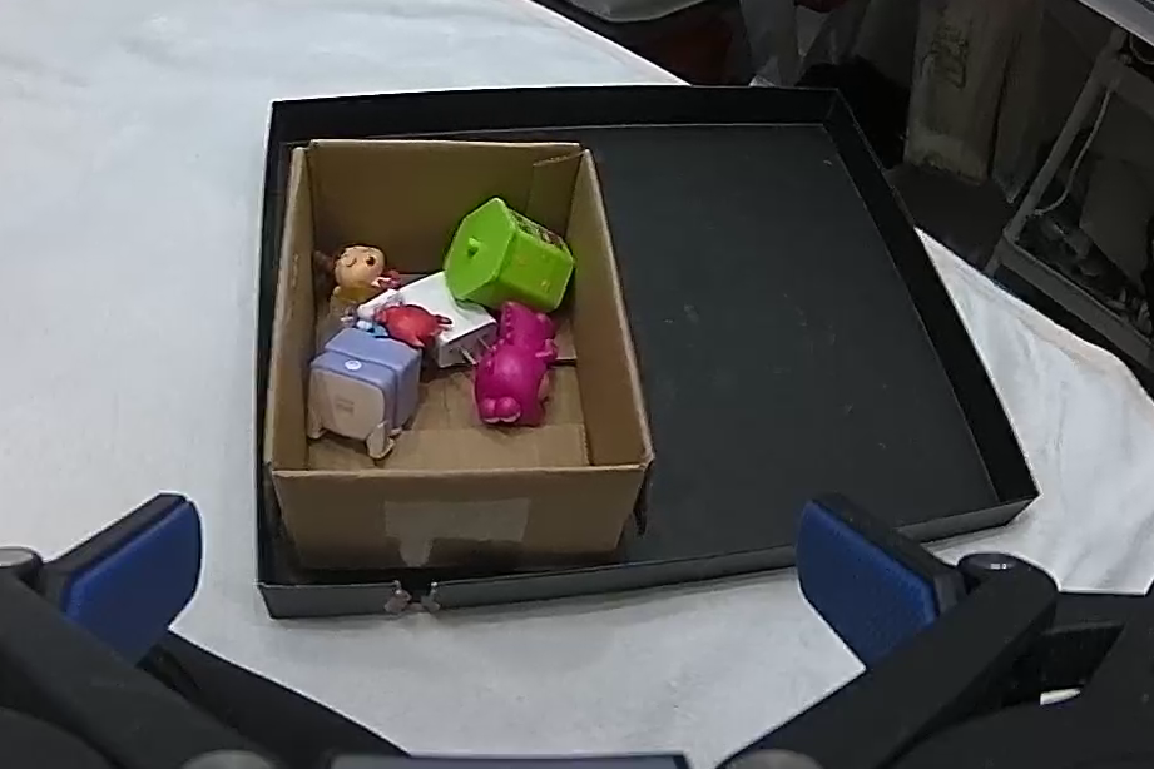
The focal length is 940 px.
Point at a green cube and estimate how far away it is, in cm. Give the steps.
Location: (508, 256)
Opposite edges: (454, 233), (560, 304)
Apparent span = sqrt((560 - 454)^2 + (304 - 233)^2) = 128 px
Actual span ≈ 6.6 cm
Distance = focal length * actual span / apparent span = 940 * 6.6 / 128 = 48.5 cm
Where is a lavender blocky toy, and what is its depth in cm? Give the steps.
Location: (366, 393)
Opposite edges: (344, 438), (383, 330)
Apparent span = sqrt((383 - 344)^2 + (438 - 330)^2) = 115 px
Actual span ≈ 5.4 cm
Distance = focal length * actual span / apparent span = 940 * 5.4 / 115 = 44.1 cm
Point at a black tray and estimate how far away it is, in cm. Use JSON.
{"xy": [777, 299], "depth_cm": 53.4}
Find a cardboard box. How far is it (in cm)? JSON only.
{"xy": [464, 506], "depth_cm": 34.9}
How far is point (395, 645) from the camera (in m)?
0.378
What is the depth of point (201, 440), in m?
0.439
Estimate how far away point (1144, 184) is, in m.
0.844
